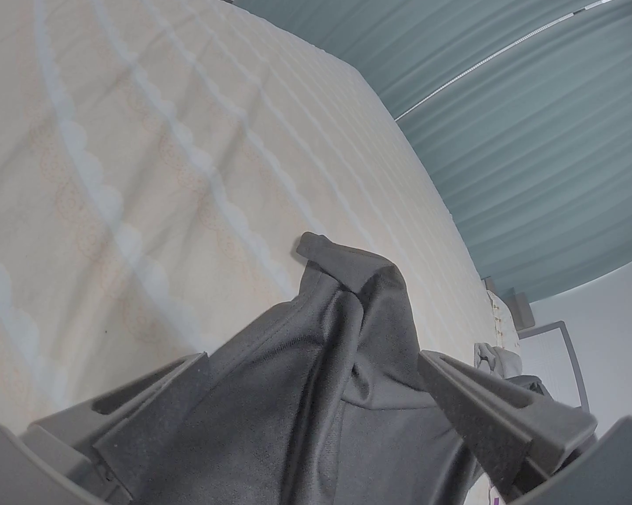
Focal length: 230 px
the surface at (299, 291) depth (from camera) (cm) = 18
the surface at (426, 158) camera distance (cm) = 127
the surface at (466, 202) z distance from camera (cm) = 128
